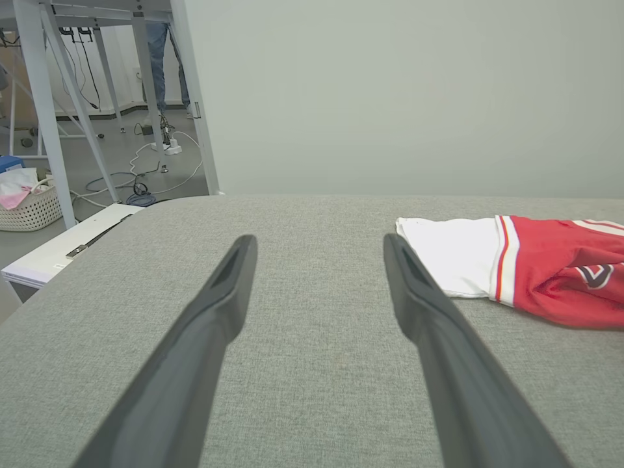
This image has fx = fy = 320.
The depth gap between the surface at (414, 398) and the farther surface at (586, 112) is 15.4 inches.
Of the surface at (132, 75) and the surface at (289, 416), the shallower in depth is the surface at (289, 416).
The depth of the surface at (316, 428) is 7.9 inches.
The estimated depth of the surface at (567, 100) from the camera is 23.5 inches.
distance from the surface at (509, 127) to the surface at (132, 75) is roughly 110.8 inches
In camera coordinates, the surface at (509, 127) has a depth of 25.0 inches.
